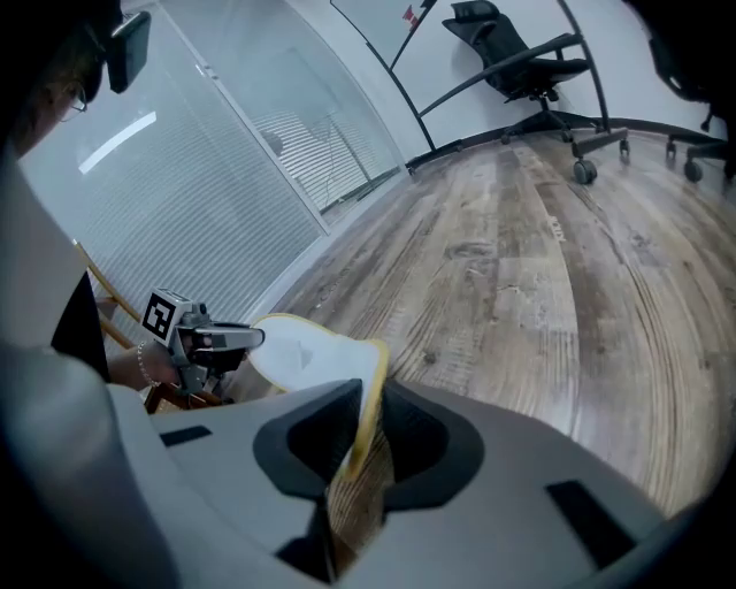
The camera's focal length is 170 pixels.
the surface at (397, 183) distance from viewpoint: 45.1 in
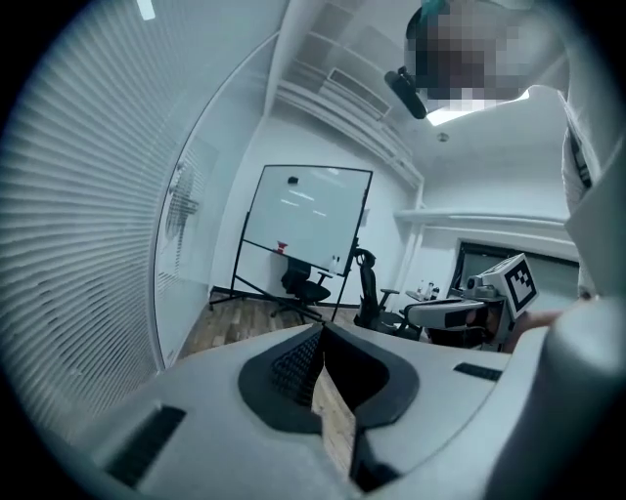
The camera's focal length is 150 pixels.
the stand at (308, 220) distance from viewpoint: 49.3 in
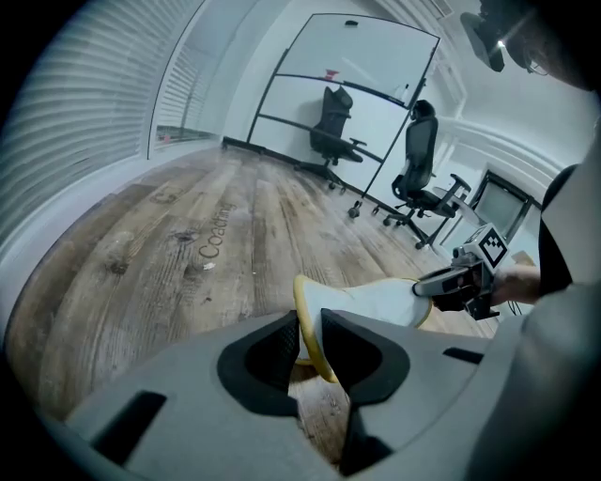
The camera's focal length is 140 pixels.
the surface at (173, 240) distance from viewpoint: 7.4 in
